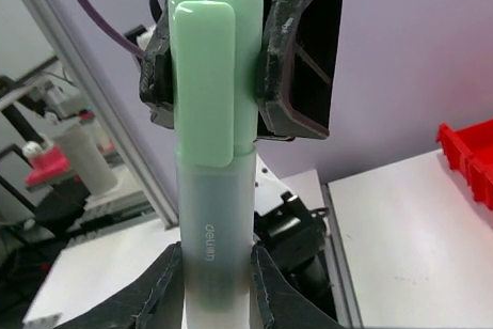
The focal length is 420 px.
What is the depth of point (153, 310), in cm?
8.9
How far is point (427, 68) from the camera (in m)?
0.687
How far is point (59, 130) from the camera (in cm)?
135.0
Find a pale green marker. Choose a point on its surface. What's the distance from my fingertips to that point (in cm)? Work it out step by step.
Where the fingertips would meet: at (216, 256), depth ≈ 14.9 cm
Pale green marker: at (216, 12), depth ≈ 9.8 cm
Ahead = object depth - fingertip depth = 9.8 - 14.9 = -5.1 cm
Right of the fingertips ≈ 0.2 cm
Down from the fingertips ≈ -6.3 cm
Straight-line distance = √(ahead² + right² + down²) = √((-5.1)² + 0.2² + (-6.3)²) = 8.1 cm
